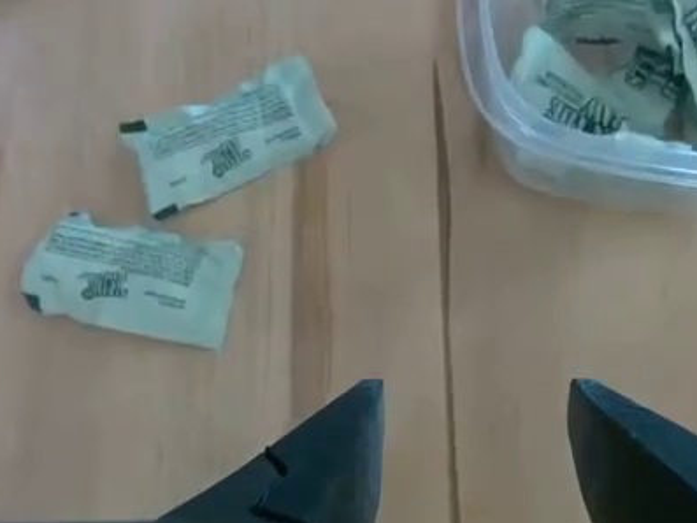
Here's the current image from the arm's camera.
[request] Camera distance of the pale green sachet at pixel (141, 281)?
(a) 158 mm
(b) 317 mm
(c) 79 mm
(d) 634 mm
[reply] a
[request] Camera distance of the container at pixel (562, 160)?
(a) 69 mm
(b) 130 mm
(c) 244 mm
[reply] b
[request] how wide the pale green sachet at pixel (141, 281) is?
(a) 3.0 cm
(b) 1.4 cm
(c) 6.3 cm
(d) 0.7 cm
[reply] a
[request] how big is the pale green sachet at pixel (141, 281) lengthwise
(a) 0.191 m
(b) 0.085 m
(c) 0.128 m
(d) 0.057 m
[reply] d
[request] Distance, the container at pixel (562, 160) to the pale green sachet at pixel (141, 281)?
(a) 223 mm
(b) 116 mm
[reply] b
